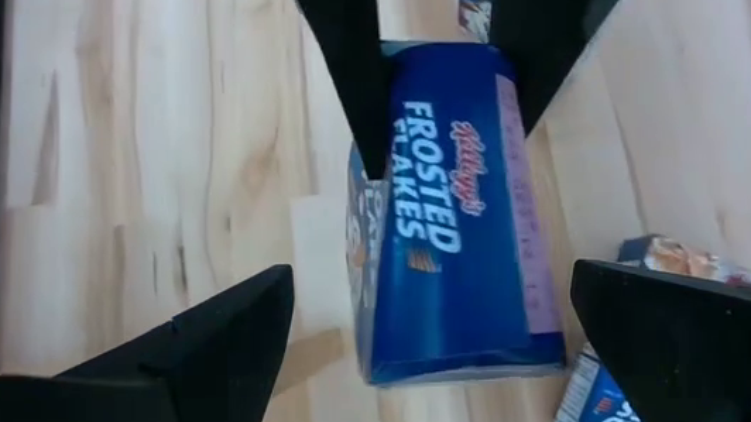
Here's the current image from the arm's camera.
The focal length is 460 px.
Q1. What left-right shift would put the TCP in line with the blue cereal box near <456, 312>?
A1. Looks like 0.2 cm to the right.

